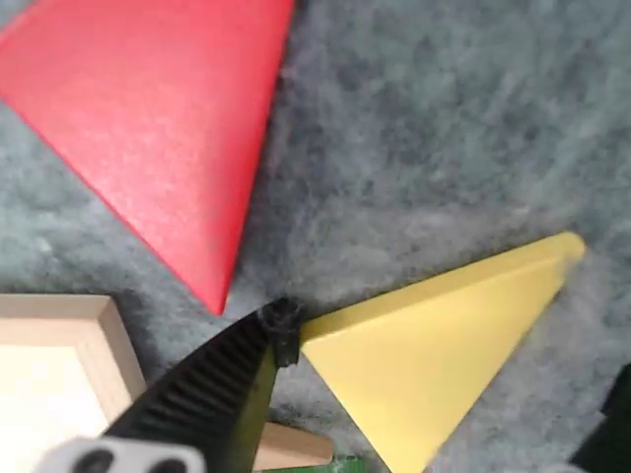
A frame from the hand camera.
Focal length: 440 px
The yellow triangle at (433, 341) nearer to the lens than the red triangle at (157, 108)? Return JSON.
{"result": false}
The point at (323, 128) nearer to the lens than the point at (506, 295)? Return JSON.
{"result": true}
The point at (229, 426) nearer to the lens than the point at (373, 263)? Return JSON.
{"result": true}
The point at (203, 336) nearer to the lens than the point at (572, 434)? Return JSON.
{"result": true}
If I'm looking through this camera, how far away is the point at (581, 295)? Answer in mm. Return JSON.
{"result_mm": 108}
